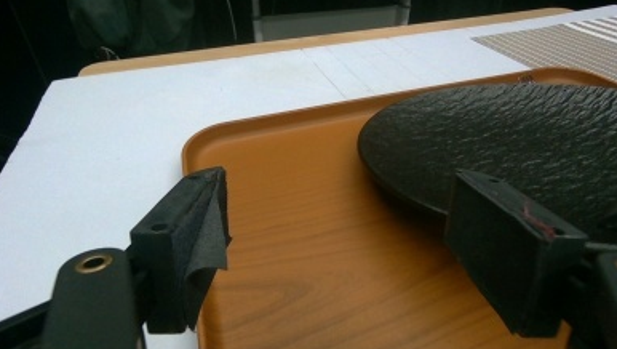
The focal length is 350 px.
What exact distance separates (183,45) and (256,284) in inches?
38.47

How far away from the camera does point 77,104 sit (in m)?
0.328

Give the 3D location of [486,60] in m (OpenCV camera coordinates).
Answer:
(0.204, -0.131, 0.399)

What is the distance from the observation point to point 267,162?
0.248 metres

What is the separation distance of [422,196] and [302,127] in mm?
126

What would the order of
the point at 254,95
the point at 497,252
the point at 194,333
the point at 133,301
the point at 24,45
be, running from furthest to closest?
1. the point at 24,45
2. the point at 254,95
3. the point at 194,333
4. the point at 497,252
5. the point at 133,301

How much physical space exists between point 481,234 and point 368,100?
22.4 centimetres

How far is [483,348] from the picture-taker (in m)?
0.147

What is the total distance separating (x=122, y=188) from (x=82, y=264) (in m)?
0.189

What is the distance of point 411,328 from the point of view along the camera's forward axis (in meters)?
0.153

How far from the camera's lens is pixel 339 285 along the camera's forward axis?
0.561 feet

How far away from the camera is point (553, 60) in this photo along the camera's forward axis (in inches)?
15.55

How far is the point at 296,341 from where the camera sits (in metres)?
0.149

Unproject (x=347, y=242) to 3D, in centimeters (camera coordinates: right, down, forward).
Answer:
(2.2, 3.7, 19.2)

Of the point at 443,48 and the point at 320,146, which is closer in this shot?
the point at 320,146

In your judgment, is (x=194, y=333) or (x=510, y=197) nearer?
(x=510, y=197)

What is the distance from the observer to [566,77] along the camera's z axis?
33.7 centimetres
